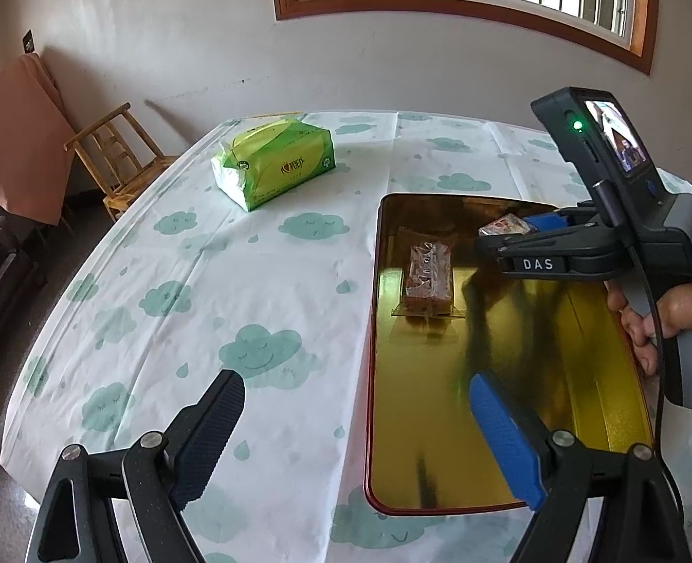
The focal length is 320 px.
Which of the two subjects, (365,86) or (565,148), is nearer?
(565,148)

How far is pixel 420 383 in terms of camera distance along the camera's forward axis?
0.201m

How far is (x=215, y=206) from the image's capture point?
0.367 metres

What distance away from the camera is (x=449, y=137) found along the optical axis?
1.502ft

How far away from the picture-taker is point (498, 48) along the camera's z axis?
82.5cm

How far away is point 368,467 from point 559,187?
0.427 metres

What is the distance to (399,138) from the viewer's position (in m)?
0.454

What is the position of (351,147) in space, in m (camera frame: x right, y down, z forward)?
(0.008, -0.198, 0.441)

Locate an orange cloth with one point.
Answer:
[10, 139]

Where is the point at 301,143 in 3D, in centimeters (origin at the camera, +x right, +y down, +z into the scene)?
(-5.5, -16.4, 35.0)

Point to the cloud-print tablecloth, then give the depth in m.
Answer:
(205, 268), 0.294 m

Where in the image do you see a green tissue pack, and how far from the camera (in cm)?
(274, 165), 33.9 cm

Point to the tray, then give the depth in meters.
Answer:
(590,350), 0.190 meters

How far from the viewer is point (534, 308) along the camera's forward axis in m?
0.232

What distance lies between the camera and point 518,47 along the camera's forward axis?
2.621 feet

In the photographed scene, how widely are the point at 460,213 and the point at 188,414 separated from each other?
26.1 cm

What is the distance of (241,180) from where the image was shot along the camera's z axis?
0.327m

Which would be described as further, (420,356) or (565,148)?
(420,356)

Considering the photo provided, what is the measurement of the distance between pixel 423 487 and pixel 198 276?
0.869ft

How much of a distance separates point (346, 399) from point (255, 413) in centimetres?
6.3

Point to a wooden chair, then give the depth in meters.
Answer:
[117,155], 1.150 meters

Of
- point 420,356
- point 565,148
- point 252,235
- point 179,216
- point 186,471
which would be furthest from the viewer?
point 179,216
